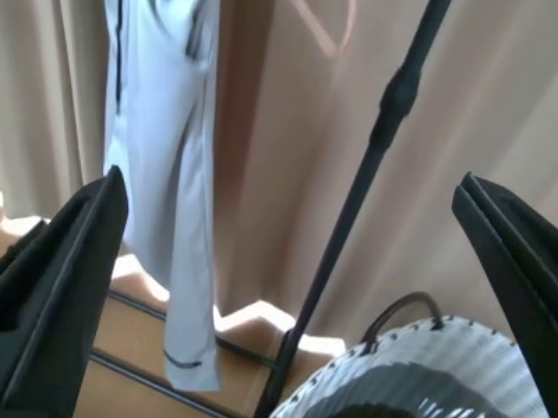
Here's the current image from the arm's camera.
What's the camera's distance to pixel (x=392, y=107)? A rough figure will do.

491 millimeters

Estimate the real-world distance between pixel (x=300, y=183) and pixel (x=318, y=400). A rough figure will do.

390 millimeters

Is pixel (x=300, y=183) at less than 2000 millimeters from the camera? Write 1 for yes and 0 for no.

1

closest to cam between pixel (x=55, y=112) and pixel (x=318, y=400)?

pixel (x=318, y=400)

